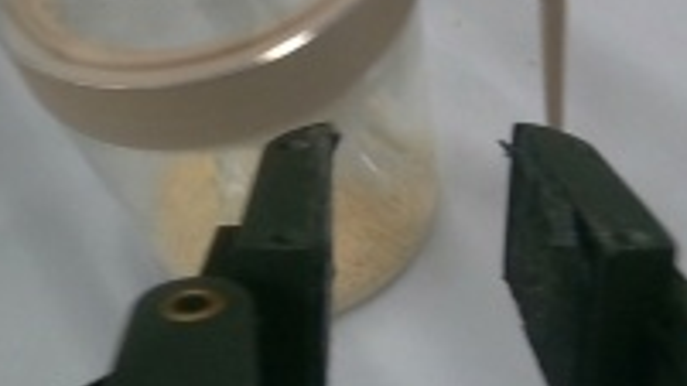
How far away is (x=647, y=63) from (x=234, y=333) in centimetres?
18.6

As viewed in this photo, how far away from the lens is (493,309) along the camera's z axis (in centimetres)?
18.1

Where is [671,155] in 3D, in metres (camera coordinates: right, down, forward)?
(0.088, -0.010, 0.197)

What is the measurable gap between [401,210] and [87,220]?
93mm

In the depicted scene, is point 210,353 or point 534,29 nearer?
point 210,353

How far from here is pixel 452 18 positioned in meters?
0.239

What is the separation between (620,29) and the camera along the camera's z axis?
0.738 feet

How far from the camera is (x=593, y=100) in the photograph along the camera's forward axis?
211 mm

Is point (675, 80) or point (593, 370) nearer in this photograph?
point (593, 370)

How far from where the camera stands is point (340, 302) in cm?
18.4

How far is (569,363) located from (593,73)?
15.5 centimetres

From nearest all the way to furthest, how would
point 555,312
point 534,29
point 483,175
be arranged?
point 555,312 → point 483,175 → point 534,29

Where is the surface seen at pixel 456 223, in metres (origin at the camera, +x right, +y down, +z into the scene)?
(0.030, 0.008, 0.196)

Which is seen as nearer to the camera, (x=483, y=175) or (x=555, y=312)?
(x=555, y=312)

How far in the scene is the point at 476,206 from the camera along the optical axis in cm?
19.8

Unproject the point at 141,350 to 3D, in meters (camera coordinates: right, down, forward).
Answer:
(-0.017, 0.013, 0.065)

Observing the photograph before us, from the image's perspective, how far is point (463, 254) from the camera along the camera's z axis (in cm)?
19.1

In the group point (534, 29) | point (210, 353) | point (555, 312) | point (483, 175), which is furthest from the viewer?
point (534, 29)

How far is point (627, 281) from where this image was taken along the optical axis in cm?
7.3

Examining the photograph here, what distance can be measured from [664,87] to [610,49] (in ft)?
0.068

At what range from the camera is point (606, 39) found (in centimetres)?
22.3

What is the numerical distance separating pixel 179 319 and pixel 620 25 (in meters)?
0.197
